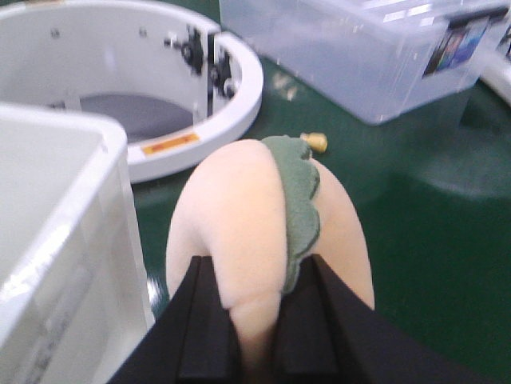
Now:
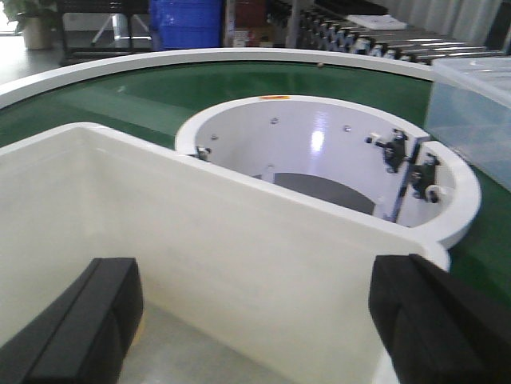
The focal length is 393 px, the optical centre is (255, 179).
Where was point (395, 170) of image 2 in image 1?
[199, 72]
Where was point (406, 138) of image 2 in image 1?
[199, 33]
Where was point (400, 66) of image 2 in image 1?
out of view
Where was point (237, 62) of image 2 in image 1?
out of view
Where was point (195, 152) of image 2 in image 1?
out of view
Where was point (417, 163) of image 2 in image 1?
[214, 60]
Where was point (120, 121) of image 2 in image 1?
out of view
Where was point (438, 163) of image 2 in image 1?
[229, 56]
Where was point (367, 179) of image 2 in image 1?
[177, 86]
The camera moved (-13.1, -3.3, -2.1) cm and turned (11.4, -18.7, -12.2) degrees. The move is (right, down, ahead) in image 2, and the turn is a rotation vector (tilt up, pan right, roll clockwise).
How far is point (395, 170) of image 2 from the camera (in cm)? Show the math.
Match in image 1: (199, 72)
Lens distortion: small
Without the rotation = (199, 72) rotated by (-11.4, 18.7, 12.2) degrees = (343, 156)
Disparity in x = 343 − 395 = -52 px
Pixels from centre = 343 − 255 = 88 px
Depth = (focal length × move right − pixels from centre × move ahead) / disparity = (393 × (-13.1) − 88 × (-2.1)) / (-52) = (-5148.3 − (-184.8)) / (-52) = -4963.5 / (-52) = 95.5 cm
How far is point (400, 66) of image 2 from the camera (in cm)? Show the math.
Match in image 1: out of view, so can't triangulate
Estimated depth ≈ 147.7 cm
